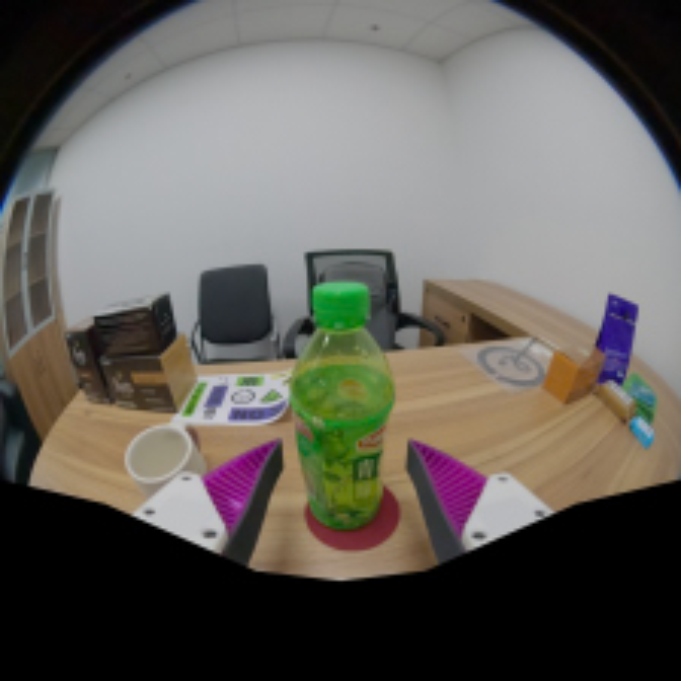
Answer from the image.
Prompt: Tell me the distance from the viewpoint to the round red coaster at (x=351, y=539).
Response: 17.9 cm.

Prompt: Tell me the distance from the viewpoint to point (x=235, y=293).
Response: 121.3 cm.

Prompt: Tell me the distance from the viewpoint to the desk at (x=487, y=421).
Response: 31.5 cm.

Prompt: Tell me the distance from the viewpoint to the green bottle at (x=345, y=418).
Response: 13.3 cm.

